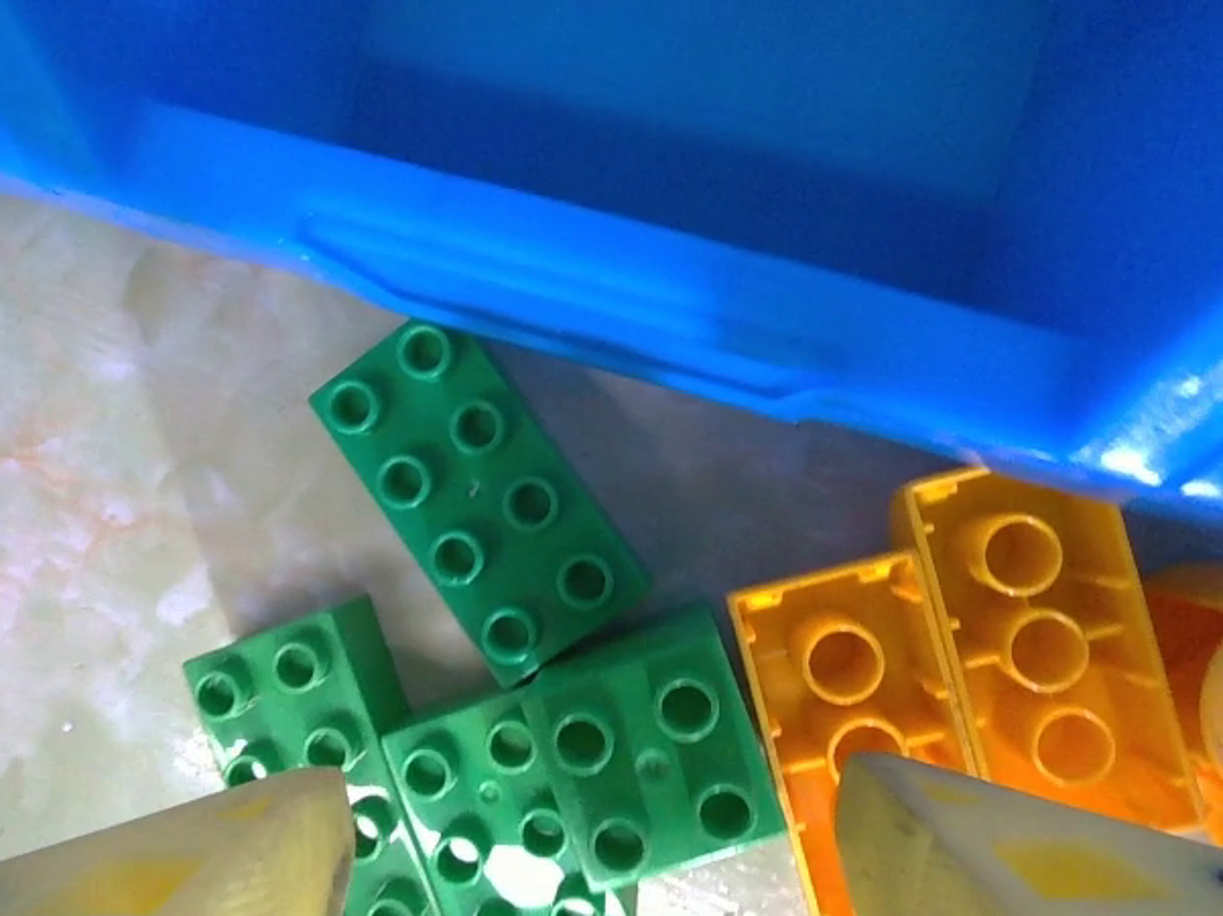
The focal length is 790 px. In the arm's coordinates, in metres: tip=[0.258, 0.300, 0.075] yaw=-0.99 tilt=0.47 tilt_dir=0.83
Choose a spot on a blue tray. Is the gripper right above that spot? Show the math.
Blue tray: pixel (923, 222)
Where the gripper would land: (613, 739)
Offset right in the image ≈ 0.057 m
Offset up in the image ≈ 0.086 m
Image right, in the arm's axes = (cos(yaw), sin(yaw)) = (cos(-0.99), sin(-0.99)) = (0.549, -0.836)
Image up, in the arm's axes = (-sin(yaw), cos(yaw)) = (0.836, 0.549)
Move = offset right × image right + offset up × image up = 0.057 × (0.549, -0.836) + 0.086 × (0.836, 0.549) = (0.103, 0.000) m
Target = tip + move = (0.258, 0.300) + (0.103, 0.000) = (0.361, 0.300) m
Length of the move = √(0.103² + 0.000²) = 0.103 m
Lined up (within 0.02 m)? 0.103 ≥ 0.02, so no
